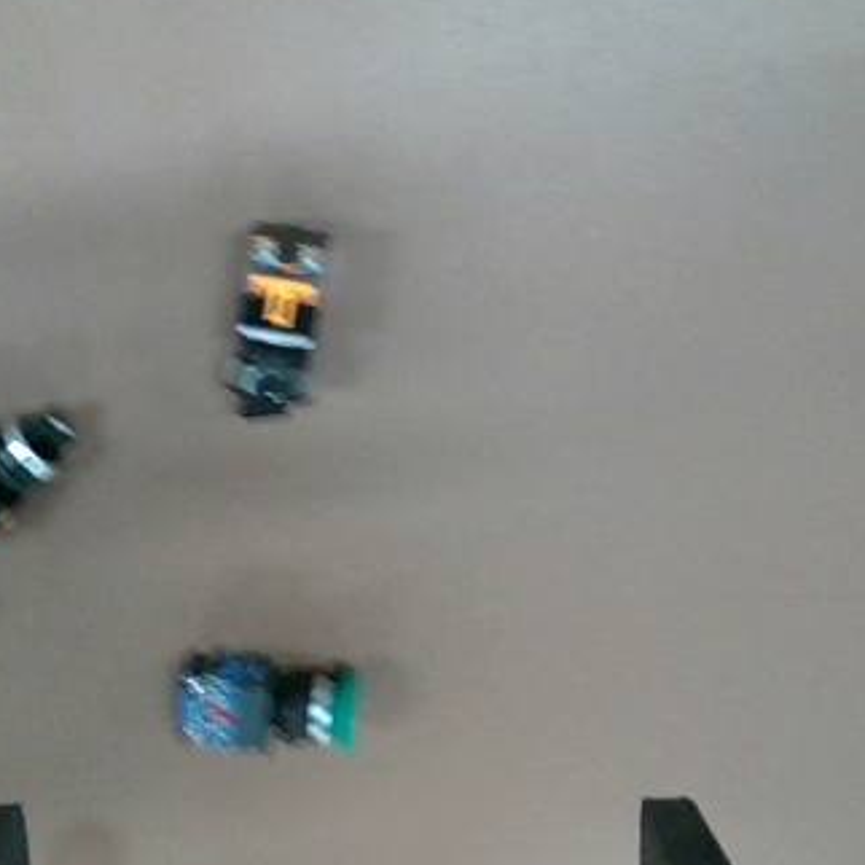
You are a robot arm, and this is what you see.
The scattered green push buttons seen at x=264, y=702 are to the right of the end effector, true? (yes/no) no
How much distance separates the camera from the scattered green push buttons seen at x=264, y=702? 17.8 inches
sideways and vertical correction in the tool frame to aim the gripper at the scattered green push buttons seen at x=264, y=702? left: 1.9 inches, down: 3.5 inches
